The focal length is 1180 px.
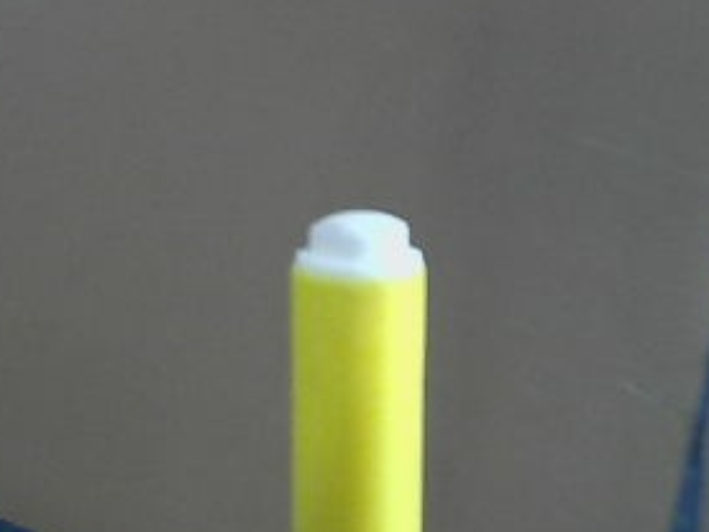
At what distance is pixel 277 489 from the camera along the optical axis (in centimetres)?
43.1

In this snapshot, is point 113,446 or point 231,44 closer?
point 113,446

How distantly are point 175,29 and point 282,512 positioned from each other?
21.5 cm

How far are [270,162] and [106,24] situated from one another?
0.364 feet

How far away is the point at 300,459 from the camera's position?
137 millimetres

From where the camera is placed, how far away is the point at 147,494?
44.0cm

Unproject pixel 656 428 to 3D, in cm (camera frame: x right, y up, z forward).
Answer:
(10.0, -5.3, 41.3)

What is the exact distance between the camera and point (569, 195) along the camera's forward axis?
447 mm

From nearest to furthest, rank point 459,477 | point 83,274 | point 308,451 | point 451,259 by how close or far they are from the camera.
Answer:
point 308,451 < point 459,477 < point 451,259 < point 83,274

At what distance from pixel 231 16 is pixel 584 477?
0.241 m

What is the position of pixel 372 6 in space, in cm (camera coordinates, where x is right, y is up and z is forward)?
(0.8, 11.0, 49.4)

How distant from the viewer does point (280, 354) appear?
0.449 m

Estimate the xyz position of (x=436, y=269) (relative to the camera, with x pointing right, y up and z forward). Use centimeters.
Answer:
(3.0, -0.1, 44.8)

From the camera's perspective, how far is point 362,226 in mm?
128

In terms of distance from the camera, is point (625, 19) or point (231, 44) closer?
point (625, 19)

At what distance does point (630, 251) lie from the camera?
1.429 ft

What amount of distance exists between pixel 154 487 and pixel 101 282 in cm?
8.7

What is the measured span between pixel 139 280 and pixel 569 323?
0.167m

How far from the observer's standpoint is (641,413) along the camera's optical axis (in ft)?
1.362

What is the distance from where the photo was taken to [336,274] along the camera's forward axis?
0.127 meters

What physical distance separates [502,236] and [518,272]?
0.050ft

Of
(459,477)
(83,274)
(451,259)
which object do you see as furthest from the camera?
(83,274)

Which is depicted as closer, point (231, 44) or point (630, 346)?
point (630, 346)
